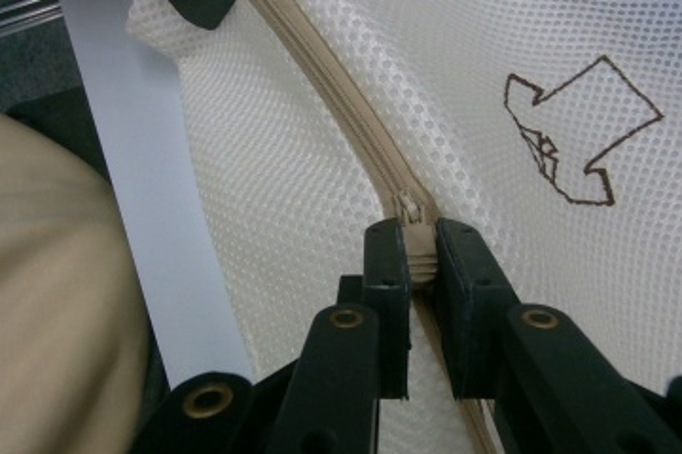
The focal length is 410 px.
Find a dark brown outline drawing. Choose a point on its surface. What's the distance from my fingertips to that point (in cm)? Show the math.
Where the fingertips would meet: pixel (414, 258), depth ~ 11.2 cm
Dark brown outline drawing: pixel (578, 133), depth ~ 16.9 cm
Forward = object depth - fingertip depth = 16.9 - 11.2 = 5.7 cm
Right of the fingertips ~ 7.3 cm
Down from the fingertips ~ -4.7 cm
Straight-line distance = sqrt(forward**2 + right**2 + down**2) = sqrt(5.7**2 + 7.3**2 + (-4.7)**2) = 10.4 cm
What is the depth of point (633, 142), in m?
0.164
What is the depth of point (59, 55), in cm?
94.0
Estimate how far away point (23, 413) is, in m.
0.183
